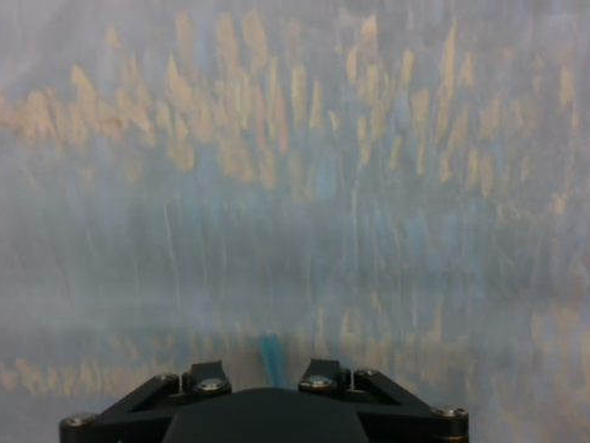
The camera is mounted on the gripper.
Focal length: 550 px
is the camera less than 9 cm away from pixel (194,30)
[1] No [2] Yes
1
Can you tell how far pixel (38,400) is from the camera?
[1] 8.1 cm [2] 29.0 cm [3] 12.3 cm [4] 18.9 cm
2
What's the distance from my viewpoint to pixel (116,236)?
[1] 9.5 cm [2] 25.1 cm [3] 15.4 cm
2
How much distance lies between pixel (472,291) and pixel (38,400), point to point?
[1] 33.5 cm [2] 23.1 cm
2
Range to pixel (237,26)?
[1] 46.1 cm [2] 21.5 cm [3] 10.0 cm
2
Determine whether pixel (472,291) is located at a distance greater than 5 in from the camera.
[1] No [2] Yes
2
